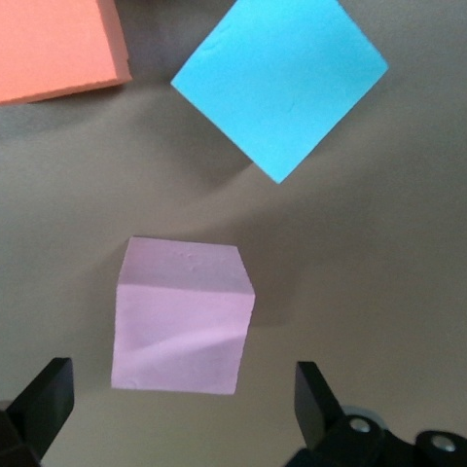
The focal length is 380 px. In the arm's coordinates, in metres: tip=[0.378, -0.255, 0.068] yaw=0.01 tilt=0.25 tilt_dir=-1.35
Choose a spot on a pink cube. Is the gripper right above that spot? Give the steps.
Pink cube: pixel (181, 317)
Spot straight below the gripper: (184, 353)
Offset right in the image ≈ -0.001 m
Offset up in the image ≈ 0.020 m
Image right, in the arm's axes = (cos(yaw), sin(yaw)) = (cos(0.01), sin(0.01)) = (1.000, 0.010)
Image up, in the arm's axes = (-sin(yaw), cos(yaw)) = (-0.010, 1.000)
Move = offset right * image right + offset up * image up = -0.001 * (1.000, 0.010) + 0.020 * (-0.010, 1.000) = (-0.001, 0.020) m
New position = tip + move = (0.378, -0.255) + (-0.001, 0.020) = (0.377, -0.235) m
Distance to move = sqrt((-0.001)^2 + 0.020^2) = 0.02002 m
Lined up (within 0.02 m)? 0.02002 >= 0.02, so no
